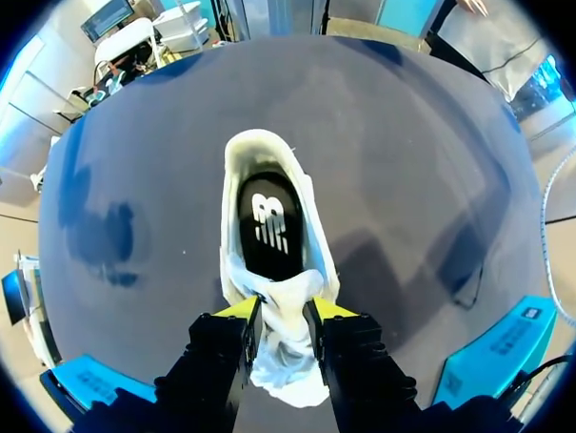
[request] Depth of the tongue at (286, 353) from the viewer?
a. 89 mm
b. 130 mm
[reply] b. 130 mm
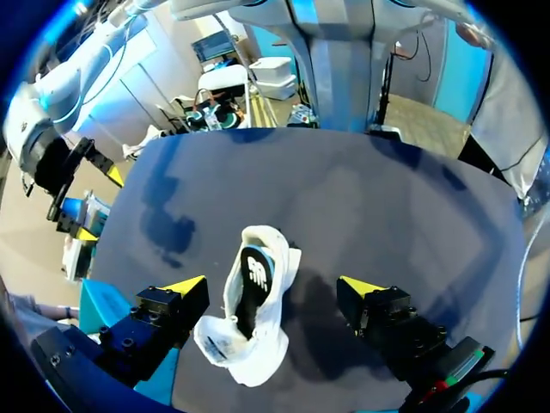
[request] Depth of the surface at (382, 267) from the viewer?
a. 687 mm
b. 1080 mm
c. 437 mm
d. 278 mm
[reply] d. 278 mm
